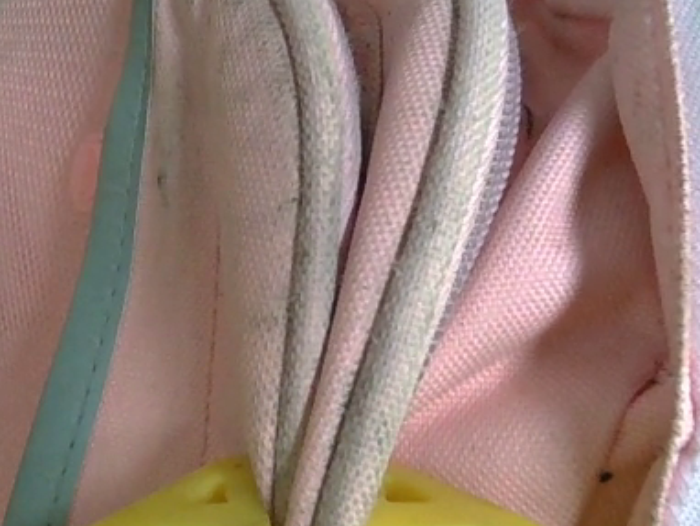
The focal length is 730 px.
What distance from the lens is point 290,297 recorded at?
9.0 centimetres

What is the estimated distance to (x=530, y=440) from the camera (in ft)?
0.34

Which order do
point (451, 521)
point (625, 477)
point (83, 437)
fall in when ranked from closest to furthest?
point (451, 521), point (625, 477), point (83, 437)

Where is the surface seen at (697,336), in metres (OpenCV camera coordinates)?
(0.042, 0.009, 0.094)

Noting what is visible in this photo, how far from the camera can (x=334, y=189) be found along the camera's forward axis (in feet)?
0.30

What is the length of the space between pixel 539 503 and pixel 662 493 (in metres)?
0.02

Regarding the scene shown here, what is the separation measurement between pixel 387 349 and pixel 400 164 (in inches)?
0.89

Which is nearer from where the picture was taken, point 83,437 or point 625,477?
point 625,477

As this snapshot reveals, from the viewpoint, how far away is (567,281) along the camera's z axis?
0.10 meters

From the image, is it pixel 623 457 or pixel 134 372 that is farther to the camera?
pixel 134 372

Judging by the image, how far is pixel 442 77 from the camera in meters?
0.09

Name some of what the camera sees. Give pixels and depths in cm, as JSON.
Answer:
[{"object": "bag", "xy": [554, 308], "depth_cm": 10.4}]

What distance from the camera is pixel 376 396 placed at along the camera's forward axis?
0.08m

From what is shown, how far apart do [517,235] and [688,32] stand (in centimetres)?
3.4

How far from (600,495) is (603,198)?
0.04 meters

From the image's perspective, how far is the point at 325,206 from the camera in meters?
0.09

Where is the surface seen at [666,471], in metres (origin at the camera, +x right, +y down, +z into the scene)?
(0.038, 0.025, 0.091)

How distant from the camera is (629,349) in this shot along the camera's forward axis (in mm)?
103
